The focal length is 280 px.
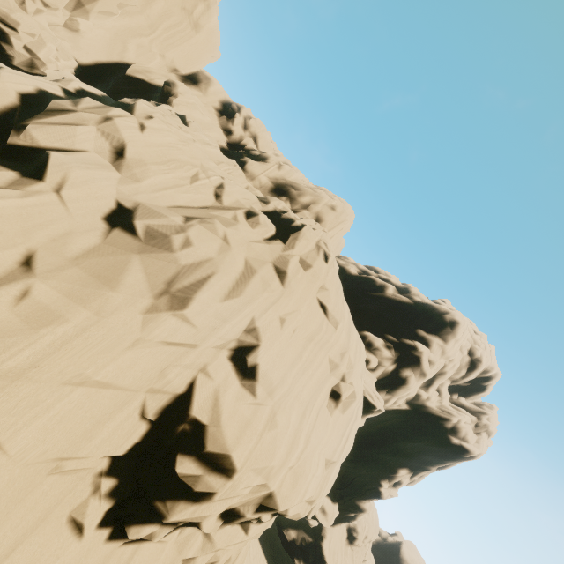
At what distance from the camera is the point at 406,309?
29641 mm

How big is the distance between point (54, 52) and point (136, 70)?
7.28m

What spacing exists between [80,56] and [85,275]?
2706cm

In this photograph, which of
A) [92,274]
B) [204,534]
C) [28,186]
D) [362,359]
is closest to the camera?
[92,274]

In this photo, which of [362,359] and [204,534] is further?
[362,359]

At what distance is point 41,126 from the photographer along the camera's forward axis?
31.1 ft

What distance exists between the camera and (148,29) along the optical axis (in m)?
24.4

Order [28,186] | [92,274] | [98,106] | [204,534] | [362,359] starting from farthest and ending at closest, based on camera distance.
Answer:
[362,359] → [98,106] → [204,534] → [28,186] → [92,274]

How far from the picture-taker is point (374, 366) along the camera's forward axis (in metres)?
25.6

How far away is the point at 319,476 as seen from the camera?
1171 centimetres

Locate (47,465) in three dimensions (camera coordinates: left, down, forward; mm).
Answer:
(5683, 4446, 6824)

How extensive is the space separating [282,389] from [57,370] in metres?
7.02

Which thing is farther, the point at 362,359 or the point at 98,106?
the point at 362,359

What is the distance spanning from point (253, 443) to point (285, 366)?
2759 mm

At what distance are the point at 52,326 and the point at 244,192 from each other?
480 inches

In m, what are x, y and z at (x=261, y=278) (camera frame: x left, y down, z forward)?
(0.74, -0.11, 10.08)

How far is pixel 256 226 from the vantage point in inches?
522

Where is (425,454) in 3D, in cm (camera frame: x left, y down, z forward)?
(-1733, 2085, 3412)

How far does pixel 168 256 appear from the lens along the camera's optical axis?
8703 mm

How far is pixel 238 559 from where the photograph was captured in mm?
12258

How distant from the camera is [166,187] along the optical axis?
1132 centimetres

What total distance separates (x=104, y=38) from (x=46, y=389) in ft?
94.9

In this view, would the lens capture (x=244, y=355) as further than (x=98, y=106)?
No
